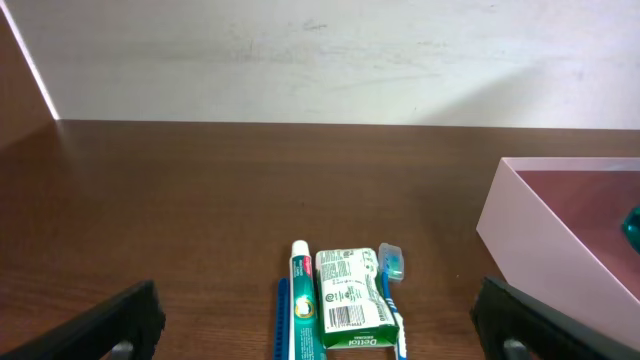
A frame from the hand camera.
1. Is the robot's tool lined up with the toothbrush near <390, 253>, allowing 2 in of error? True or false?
False.
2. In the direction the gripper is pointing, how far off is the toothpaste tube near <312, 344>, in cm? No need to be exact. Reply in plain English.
The forward offset of the toothpaste tube near <312, 344> from the gripper's fingertips along the tool axis is 9 cm.
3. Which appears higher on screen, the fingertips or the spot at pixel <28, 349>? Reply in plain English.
In the image, the fingertips appear higher than the spot at pixel <28, 349>.
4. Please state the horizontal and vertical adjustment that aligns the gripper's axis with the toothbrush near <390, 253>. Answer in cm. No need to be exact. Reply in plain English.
In the gripper frame, pointing the fingers straight at the toothbrush near <390, 253> calls for a shift of 7 cm right and 13 cm down.
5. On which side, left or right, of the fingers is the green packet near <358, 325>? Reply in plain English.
In the photo, the green packet near <358, 325> is found to the right of the gripper.
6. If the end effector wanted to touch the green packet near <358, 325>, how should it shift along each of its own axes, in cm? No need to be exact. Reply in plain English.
The hand-frame displacement from the fingertips to the green packet near <358, 325> is 3 cm right, 12 cm down and 9 cm forward.
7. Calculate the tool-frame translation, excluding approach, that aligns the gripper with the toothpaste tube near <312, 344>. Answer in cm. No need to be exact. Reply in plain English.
To line the gripper up with the toothpaste tube near <312, 344> in its own frame, it should move 1 cm left and 14 cm down.
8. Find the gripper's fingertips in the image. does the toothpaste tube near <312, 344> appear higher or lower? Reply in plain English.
The toothpaste tube near <312, 344> is lower in the image.
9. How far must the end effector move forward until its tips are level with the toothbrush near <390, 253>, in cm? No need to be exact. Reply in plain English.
Along where the gripper points, the separation between its tips and the toothbrush near <390, 253> is 19 cm.
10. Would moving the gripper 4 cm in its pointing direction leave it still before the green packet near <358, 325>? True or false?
True.
